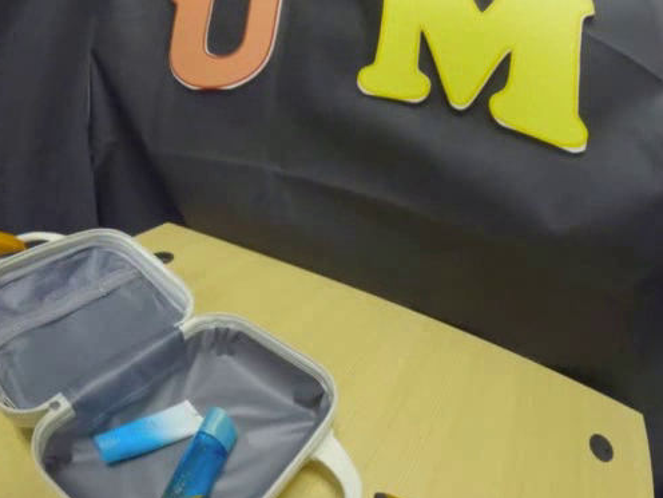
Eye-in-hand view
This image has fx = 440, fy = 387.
Which object has the greater depth, pixel (527, 463) or the wooden table at (492, 388)?
Answer:
wooden table at (492, 388)
Give me the direct distance from pixel (628, 181) to the wooden table at (492, 388). Measure in cm. Digits only.
Answer:
39.3
am i right that pixel (538, 467) is further from camera than pixel (268, 208)
(Y/N)
Answer:
N
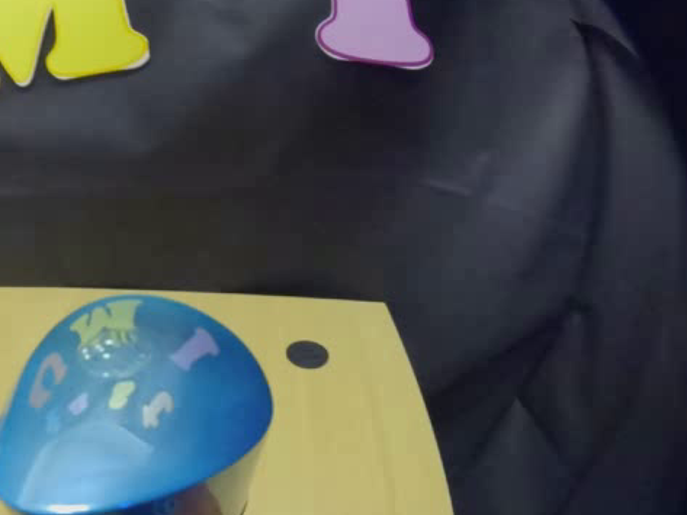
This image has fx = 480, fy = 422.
Which object has the greater depth, the wooden table at (355, 486) or the glossy blue cap at (129, 428)?
Answer:
wooden table
Give me the direct distance from the glossy blue cap at (129, 428) to the wooden table at (355, 486). Measure in cm. Digits only.
Answer:
40.1
am i right that pixel (42, 45) is further from camera than pixel (421, 241)
(Y/N)
Answer:
N
